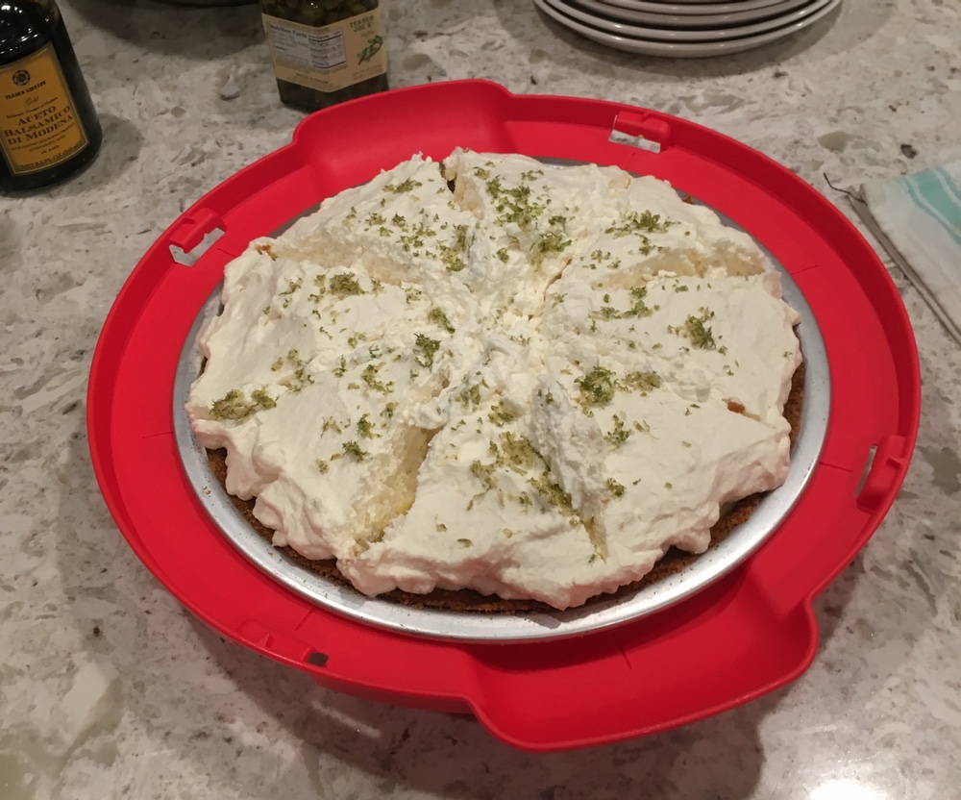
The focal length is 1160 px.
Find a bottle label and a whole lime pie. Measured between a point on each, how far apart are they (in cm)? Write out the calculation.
Bottle label: at (328, 51), depth: about 57.5 cm
Whole lime pie: at (500, 381), depth: about 43.7 cm
Difference across the image: about 18.5 cm
Depth difference = 57.5 - 43.7 = 13.8 cm
Straight-line distance = sqrt(difference across the image^2 + depth difference^2) = sqrt(18.5^2 + 13.8^2) = 23.1 cm
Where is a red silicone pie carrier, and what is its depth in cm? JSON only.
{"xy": [566, 669], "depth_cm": 41.8}
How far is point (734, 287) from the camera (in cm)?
46.4
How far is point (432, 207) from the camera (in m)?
0.494
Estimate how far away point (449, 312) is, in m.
0.466
